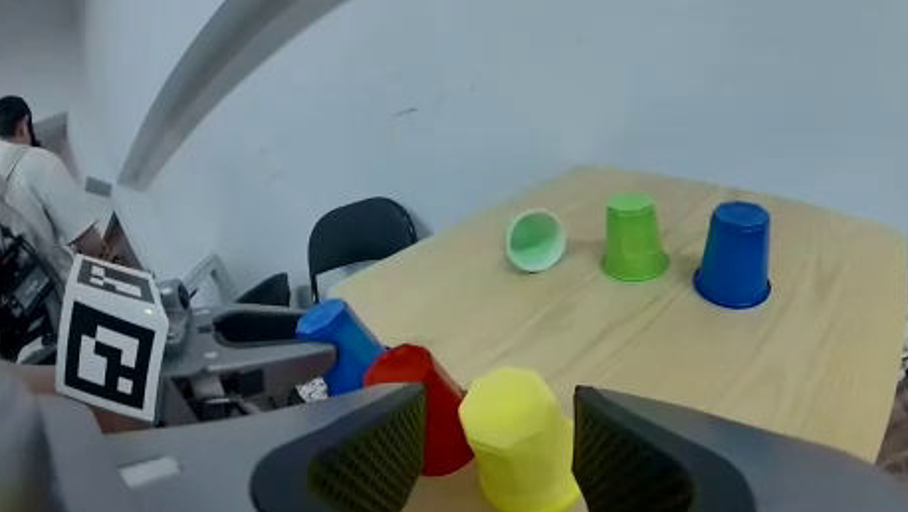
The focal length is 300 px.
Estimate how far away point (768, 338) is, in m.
0.182
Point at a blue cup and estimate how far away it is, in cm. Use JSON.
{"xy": [732, 276], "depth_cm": 21.3}
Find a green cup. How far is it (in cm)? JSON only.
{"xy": [637, 255], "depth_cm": 27.8}
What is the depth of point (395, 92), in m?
0.697
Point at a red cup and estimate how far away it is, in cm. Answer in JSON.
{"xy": [447, 449], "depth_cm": 17.0}
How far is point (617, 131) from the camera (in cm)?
62.5
